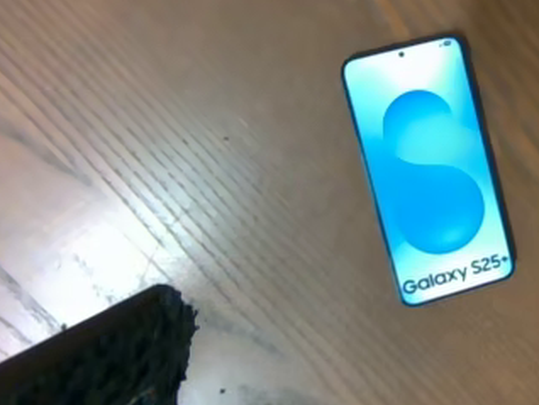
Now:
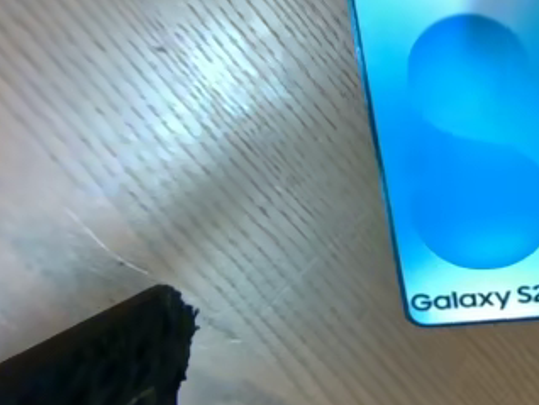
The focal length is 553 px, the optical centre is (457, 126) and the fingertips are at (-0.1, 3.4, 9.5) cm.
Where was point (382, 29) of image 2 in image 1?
[367, 105]
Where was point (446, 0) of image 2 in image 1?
[402, 84]
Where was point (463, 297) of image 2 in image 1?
[437, 277]
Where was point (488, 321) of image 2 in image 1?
[456, 292]
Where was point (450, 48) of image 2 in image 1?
[408, 111]
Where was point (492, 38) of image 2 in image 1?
[431, 102]
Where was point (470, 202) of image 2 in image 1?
[432, 206]
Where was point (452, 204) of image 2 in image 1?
[421, 210]
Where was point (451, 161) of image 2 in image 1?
[417, 181]
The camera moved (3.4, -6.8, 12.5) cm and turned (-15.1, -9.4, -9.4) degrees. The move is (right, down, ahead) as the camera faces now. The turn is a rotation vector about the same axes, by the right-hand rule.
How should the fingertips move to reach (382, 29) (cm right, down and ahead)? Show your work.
Same point in image 1: (367, 105)
Lens distortion: small
Corrected for the turn = (367, 105) rotated by (15.1, 9.4, 9.4) degrees = (474, -52)
Parallax in x = 474 - 382 = 92 px
Pixels from centre = 474 - 457 = 17 px
Depth = (focal length * move right - pixels from centre * move ahead) / parallax = (553 * 3.4 - 17 * 12.5) / 92 = (1880.2 - 212.5) / 92 = 1667.7 / 92 = 18.1 cm
Right of the camera = (x - centre x) * depth / focal length = (382 - 457) * 18.1 / 553 = -2.5 cm
Down from the camera = (y - centre y) * depth / focal length = (29 - 126) * 18.1 / 553 = -3.2 cm
From the fingertips = (right, down, depth) - fingertips = (-2.5, -3.2, 18.1) - (-0.1, 3.4, 9.5) = (-2.4, -6.6, 8.6) cm
Is that point where the fingertips would close? no
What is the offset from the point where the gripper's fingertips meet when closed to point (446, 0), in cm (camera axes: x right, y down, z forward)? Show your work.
Same point in image 1: (402, 84)
Lens distortion: small
Corrected for the turn = (402, 84) rotated by (15.1, 9.4, 9.4) degrees = (513, -70)
Parallax in y = -70 - 0 = -70 px
Pixels from centre = -70 - 126 = -196 px
Depth = (focal length * move down - pixels from centre * move ahead) / parallax = (553 * (-6.8) - (-196) * 12.5) / (-70) = (-3760.4 - (-2450)) / (-70) = -1310.4 / (-70) = 18.7 cm
Right of the camera = (x - centre x) * depth / focal length = (446 - 457) * 18.7 / 553 = -0.4 cm
Down from the camera = (y - centre y) * depth / focal length = (0 - 126) * 18.7 / 553 = -4.3 cm
From the fingertips = (right, down, depth) - fingertips = (-0.4, -4.3, 18.7) - (-0.1, 3.4, 9.5) = (-0.3, -7.7, 9.2) cm
Is that point where the fingertips would close? no
